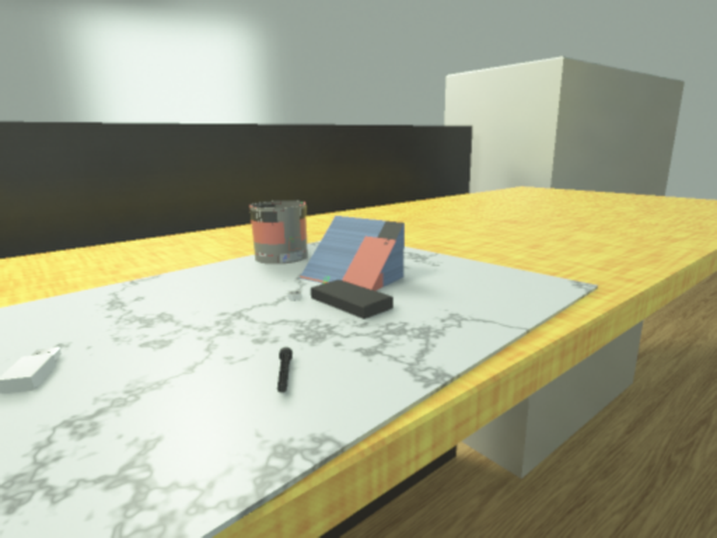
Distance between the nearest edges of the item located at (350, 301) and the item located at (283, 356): 2.6 in
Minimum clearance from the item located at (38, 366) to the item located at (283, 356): 4.7 in
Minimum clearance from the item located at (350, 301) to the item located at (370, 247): 0.2 in
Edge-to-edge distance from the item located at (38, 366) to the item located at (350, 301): 6.3 in
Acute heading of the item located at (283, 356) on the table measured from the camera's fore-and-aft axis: 6°
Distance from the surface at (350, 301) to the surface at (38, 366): 7.0 in
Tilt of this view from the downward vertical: 74°
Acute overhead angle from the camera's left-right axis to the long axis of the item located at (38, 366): 78°
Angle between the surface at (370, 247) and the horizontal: 42°
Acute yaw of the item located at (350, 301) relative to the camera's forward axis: 42°
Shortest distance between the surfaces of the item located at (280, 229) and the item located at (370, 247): 1.6 in
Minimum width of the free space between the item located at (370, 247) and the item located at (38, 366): 7.3 in
